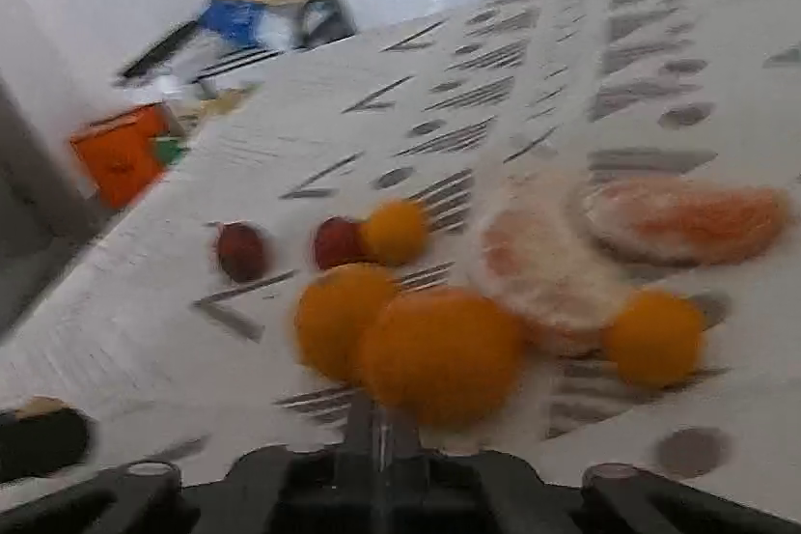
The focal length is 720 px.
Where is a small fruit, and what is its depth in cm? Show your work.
Position in the image: (657, 335)
Edge pixels: (645, 388), (664, 292)
Size in pixels = sqrt((664 - 645)**2 + (388 - 292)**2) = 98 px
Real size ~ 2.4 cm
Depth = focal length * real size / size in pixels = 720 * 2.4 / 98 = 17.6 cm
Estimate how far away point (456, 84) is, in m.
0.372
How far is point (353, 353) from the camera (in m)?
0.207
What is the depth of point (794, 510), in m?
0.129
